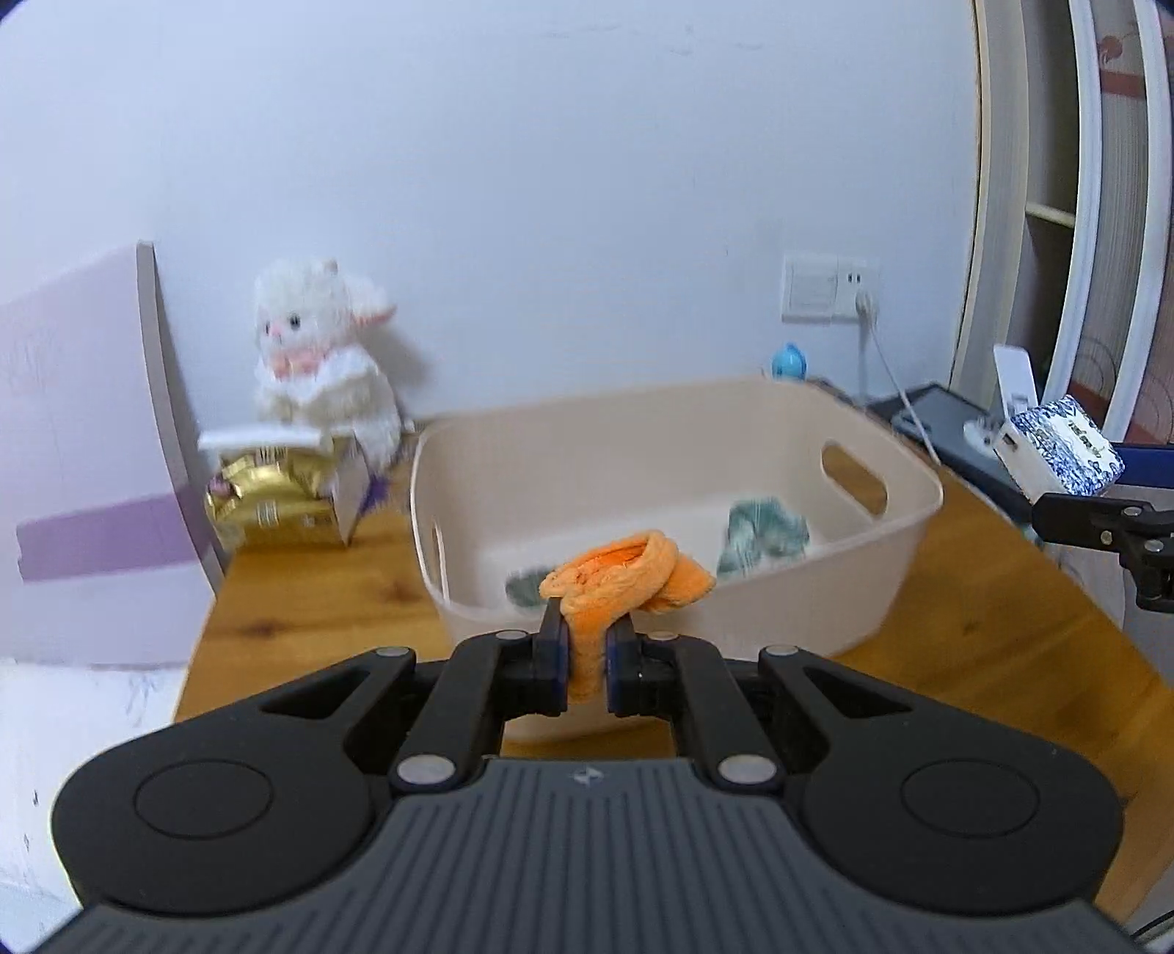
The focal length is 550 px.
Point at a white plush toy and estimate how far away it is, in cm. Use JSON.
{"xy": [322, 353], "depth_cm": 46.0}
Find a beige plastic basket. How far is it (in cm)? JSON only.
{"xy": [865, 579], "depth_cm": 25.5}
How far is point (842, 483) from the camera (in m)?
0.49
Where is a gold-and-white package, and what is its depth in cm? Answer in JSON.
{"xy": [279, 492], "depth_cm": 40.8}
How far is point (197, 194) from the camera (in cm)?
42.4
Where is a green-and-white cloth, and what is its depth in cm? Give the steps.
Position in the image: (762, 542)
Opposite edges: (724, 543), (805, 520)
Apparent size = sqrt((805 - 724)^2 + (543 - 520)^2) = 84 px
Physical size ≈ 6.0 cm
Depth = focal length * physical size / apparent size = 550 * 6.0 / 84 = 39.3 cm
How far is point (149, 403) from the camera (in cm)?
45.0
